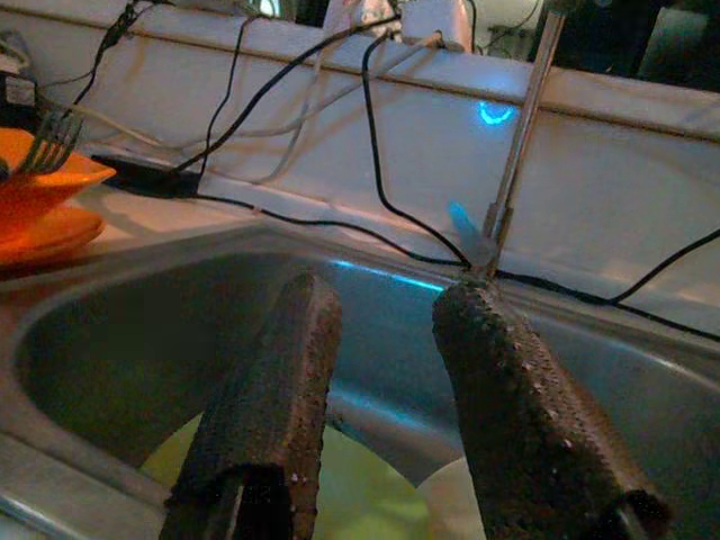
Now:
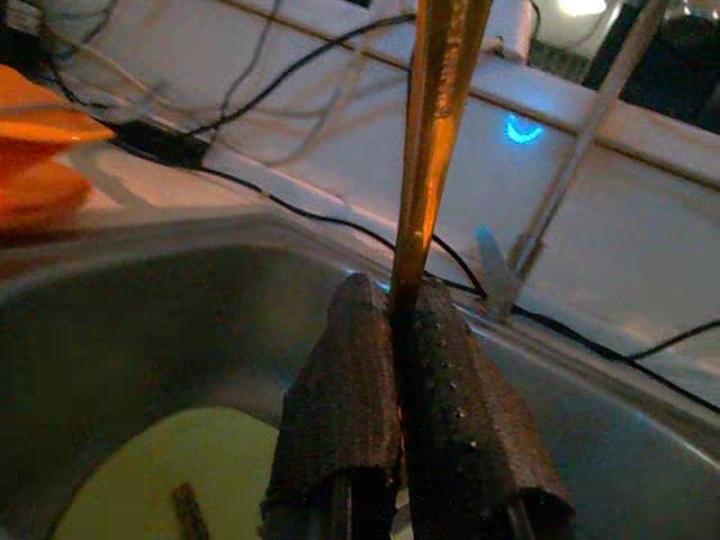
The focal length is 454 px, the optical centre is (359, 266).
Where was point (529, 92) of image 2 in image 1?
[475, 75]
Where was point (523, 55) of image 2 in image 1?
[464, 44]
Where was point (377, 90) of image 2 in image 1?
[340, 98]
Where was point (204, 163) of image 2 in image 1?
[199, 192]
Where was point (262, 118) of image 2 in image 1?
[244, 142]
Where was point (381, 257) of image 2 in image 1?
[370, 247]
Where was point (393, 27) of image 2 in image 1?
[344, 40]
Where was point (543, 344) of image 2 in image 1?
[527, 300]
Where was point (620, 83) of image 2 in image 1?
[550, 52]
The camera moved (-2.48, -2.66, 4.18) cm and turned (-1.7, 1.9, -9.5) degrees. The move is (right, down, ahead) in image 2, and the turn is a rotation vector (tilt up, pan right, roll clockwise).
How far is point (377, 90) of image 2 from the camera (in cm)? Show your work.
Match in image 1: (340, 98)
Lens distortion: small
Corrected for the turn = (340, 98) rotated by (1.7, -1.9, 9.5) degrees = (354, 80)
Disparity in x = 354 - 377 = -23 px
Pixels from centre = 354 - 359 = -5 px
Depth = (focal length × move right - pixels from centre × move ahead) / disparity = (454 × (-2.48) - (-5) × 4.18) / (-23) = (-1125.92 - (-20.9)) / (-23) = -1105.02 / (-23) = 48.0 cm
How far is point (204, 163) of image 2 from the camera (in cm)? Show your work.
Match in image 1: (199, 192)
Lens distortion: small
Corrected for the turn = (199, 192) rotated by (1.7, -1.9, 9.5) degrees = (197, 150)
Disparity in y = 150 - 163 = -13 px
Pixels from centre = 150 - 266 = -116 px
Depth = (focal length × move down - pixels from centre × move ahead) / disparity = (454 × (-2.66) - (-116) × 4.18) / (-13) = (-1207.64 - (-484.88)) / (-13) = -722.76 / (-13) = 55.6 cm
